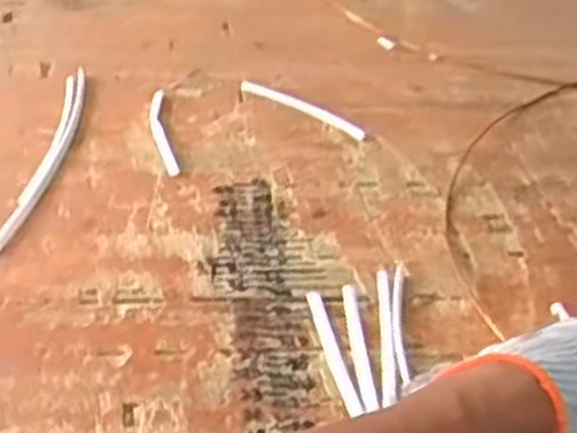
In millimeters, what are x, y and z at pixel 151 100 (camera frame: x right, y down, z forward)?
(-153, -130, 984)

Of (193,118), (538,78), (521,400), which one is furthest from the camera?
(538,78)

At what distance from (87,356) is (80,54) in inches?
19.80

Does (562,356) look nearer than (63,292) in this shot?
Yes

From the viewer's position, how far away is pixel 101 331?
2.265 ft

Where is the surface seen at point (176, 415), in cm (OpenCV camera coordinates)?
(-8.0, 14.2, 63.1)

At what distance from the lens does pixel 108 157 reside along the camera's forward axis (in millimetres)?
889

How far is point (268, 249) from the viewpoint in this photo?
0.798 metres

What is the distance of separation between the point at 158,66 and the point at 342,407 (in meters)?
0.546

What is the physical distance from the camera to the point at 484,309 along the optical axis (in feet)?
2.484

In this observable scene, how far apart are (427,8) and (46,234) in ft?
2.236

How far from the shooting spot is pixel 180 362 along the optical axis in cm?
67.5

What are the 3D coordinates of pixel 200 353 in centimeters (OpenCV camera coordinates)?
(-6.9, 10.6, 68.6)

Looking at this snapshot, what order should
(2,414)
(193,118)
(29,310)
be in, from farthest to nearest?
(193,118) > (29,310) > (2,414)

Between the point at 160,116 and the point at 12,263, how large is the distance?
27.6 centimetres

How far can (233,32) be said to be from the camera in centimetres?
115.4

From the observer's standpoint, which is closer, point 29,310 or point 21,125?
point 29,310

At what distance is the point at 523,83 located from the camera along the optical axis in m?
1.184

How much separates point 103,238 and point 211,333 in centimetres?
14.7

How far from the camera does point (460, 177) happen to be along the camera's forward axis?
91.0 cm

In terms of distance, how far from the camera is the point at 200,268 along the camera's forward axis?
0.766m

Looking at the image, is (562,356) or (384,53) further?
(384,53)

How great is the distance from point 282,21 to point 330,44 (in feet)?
0.237
